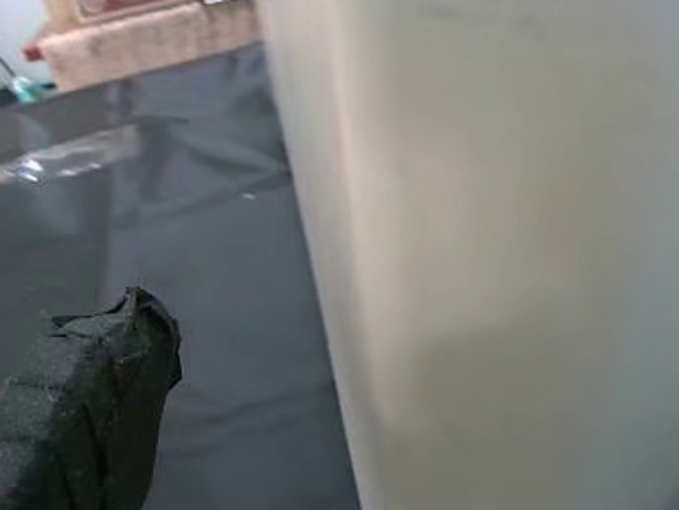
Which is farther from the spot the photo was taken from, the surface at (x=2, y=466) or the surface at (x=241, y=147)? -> The surface at (x=241, y=147).
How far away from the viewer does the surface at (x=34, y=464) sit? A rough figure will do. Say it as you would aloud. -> Six centimetres.
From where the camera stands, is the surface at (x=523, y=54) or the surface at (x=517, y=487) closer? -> The surface at (x=523, y=54).
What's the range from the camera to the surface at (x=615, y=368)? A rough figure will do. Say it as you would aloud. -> Seven centimetres.
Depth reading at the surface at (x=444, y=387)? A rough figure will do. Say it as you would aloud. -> Seven centimetres.
